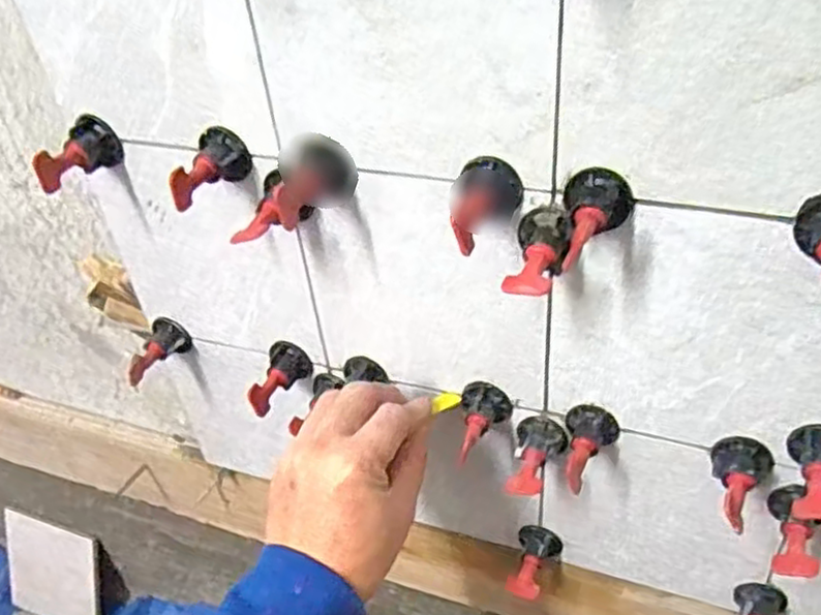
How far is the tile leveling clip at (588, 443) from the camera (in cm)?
42.9
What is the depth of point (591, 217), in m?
0.32
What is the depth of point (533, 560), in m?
0.51
